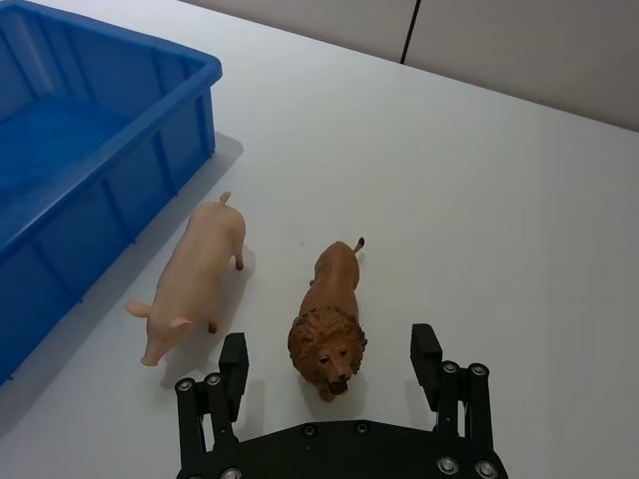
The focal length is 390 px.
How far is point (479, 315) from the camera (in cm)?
24.4
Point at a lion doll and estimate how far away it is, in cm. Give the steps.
Location: (329, 309)
Opposite edges: (294, 321), (358, 319)
Size in the image = √((358 − 294)² + (321 − 319)²) = 64 px
Real size ≈ 2.7 cm
Depth = focal length × real size ÷ size in the image = 390 × 2.7 ÷ 64 = 16.5 cm
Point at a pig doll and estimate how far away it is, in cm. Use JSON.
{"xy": [195, 274], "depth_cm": 18.6}
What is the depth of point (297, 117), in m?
0.359
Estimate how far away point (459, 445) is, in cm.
10.5
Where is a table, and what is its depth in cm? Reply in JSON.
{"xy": [499, 200], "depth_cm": 31.4}
